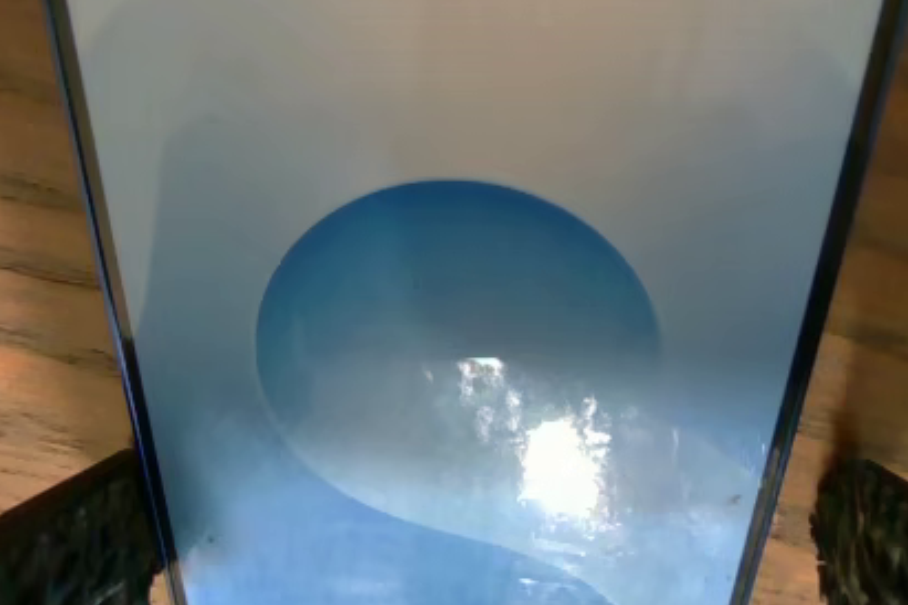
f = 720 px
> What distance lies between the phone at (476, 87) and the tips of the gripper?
5.5 cm.
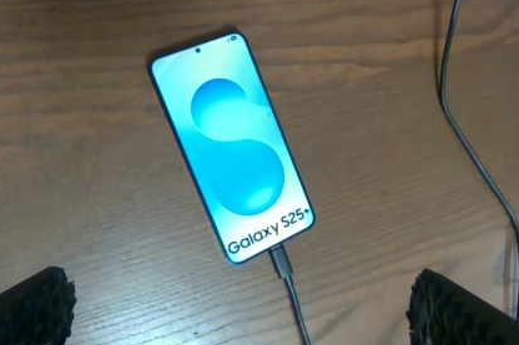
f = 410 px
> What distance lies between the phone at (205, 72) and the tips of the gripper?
21.2 cm.
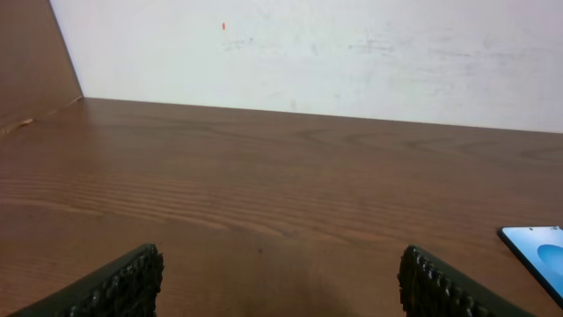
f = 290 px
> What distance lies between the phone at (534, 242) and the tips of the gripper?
35.3 cm.
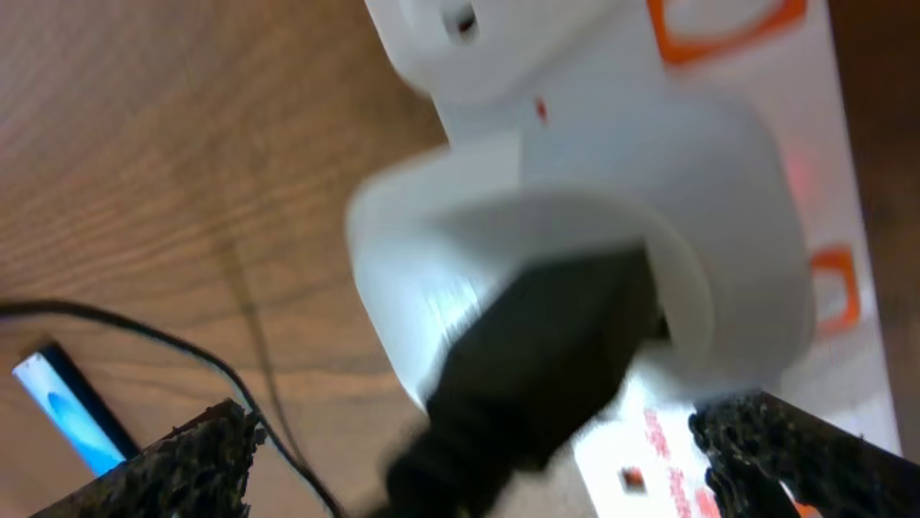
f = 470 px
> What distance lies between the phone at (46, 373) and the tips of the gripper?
33.0 cm.
